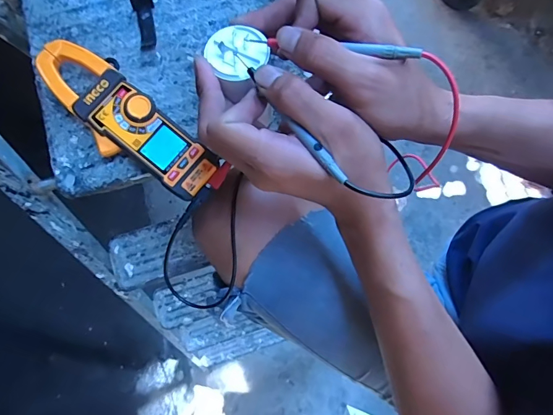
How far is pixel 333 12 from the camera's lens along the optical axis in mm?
271

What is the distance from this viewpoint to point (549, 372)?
28.9cm

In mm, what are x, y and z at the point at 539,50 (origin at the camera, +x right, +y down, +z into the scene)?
(1026, -614, 1556)

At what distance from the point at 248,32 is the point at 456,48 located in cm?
158.0

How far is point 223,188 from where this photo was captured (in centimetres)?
38.1

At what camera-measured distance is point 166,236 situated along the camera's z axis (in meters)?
0.58

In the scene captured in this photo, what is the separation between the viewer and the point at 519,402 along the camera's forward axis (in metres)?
0.31

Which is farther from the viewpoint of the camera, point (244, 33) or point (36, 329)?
point (36, 329)

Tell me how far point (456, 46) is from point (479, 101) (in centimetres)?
151.4

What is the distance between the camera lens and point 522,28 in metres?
1.57

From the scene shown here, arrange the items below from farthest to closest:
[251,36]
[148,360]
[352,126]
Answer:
[148,360]
[251,36]
[352,126]

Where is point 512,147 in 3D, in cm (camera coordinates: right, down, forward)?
(19.3, -4.9, 32.9)

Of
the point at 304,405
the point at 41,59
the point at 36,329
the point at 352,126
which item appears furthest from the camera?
the point at 304,405

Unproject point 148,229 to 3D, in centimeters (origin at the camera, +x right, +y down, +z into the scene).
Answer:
(-18.4, 3.1, 57.7)

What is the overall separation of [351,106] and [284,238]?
0.16m

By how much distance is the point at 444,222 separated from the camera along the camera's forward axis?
143.6 centimetres

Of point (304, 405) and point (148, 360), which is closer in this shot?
point (148, 360)

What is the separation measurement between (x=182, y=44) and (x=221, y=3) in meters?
0.06

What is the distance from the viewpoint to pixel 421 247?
57.31 inches

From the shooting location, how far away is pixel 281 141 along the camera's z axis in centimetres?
26.9

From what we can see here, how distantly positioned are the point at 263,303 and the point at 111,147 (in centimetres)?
21.1

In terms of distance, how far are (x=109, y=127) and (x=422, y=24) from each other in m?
1.58

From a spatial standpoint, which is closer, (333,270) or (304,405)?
(333,270)
